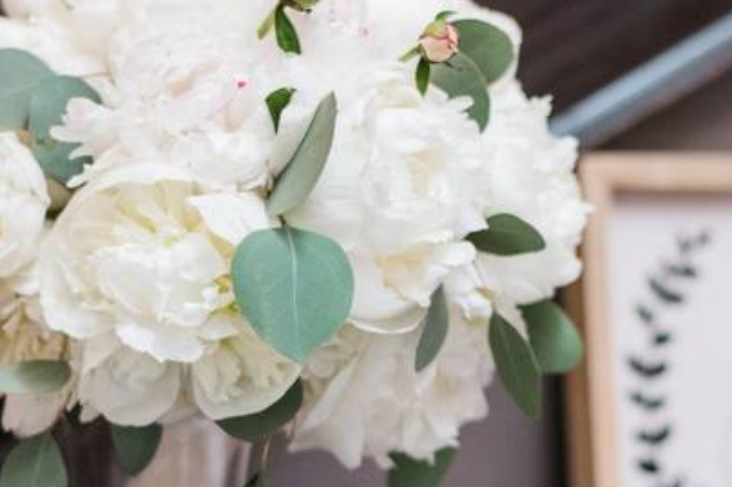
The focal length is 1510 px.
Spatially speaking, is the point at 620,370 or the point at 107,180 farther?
the point at 620,370

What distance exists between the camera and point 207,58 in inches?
25.2

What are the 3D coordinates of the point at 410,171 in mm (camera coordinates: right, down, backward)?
(19, -30, -629)

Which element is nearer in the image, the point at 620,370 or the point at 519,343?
the point at 519,343

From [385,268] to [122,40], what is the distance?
0.51ft

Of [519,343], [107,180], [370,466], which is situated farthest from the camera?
[370,466]

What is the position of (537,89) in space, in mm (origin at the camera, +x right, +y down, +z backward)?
(113, -101, -999)

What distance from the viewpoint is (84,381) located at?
634mm

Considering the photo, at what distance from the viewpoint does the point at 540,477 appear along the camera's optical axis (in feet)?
3.34

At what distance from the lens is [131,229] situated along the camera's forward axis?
0.61 m

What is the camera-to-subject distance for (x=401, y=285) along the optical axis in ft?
2.07

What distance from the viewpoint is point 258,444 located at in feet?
2.44

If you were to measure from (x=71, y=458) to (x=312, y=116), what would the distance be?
0.75 feet

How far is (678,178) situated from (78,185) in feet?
1.56

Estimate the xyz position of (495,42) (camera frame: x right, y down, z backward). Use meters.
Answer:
(0.06, -0.09, -0.71)

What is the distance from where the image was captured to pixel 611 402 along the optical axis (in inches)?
38.0

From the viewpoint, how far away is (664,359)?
994 millimetres

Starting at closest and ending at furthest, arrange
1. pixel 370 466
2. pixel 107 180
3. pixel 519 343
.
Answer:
pixel 107 180, pixel 519 343, pixel 370 466

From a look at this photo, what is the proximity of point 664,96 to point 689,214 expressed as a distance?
3.2 inches

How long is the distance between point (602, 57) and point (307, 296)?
478 millimetres

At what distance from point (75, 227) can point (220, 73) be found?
88 millimetres

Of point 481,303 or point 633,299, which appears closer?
point 481,303

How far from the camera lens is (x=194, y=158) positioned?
616 millimetres
